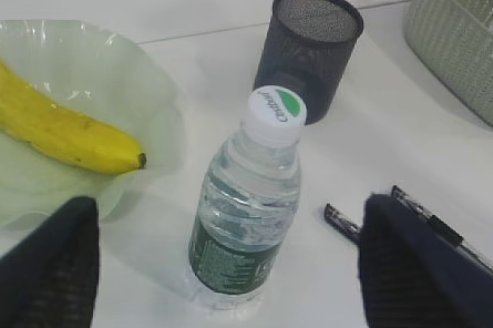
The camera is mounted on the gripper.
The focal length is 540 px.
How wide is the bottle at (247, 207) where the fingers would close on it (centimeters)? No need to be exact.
6 cm
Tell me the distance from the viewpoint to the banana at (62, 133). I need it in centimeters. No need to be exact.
42 cm
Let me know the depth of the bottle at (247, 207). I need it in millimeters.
304 mm
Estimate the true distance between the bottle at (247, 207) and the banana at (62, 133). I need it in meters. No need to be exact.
0.18 m
